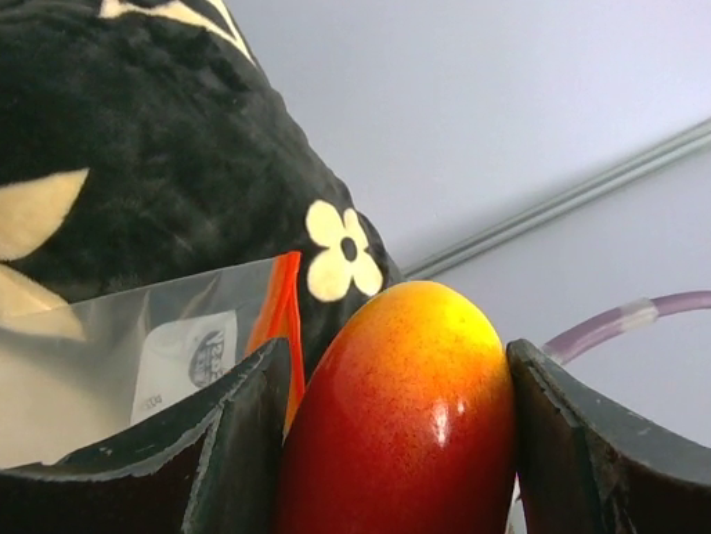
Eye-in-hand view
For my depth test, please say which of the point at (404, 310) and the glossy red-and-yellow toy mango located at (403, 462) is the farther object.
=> the point at (404, 310)
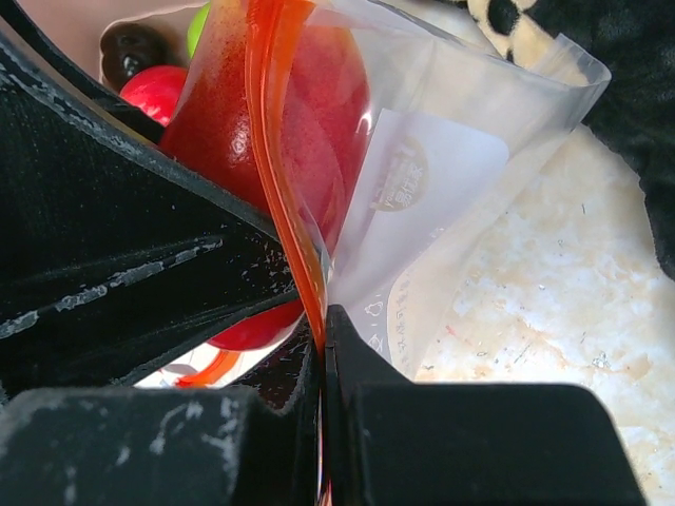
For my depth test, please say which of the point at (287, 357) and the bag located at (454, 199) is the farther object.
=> the bag located at (454, 199)
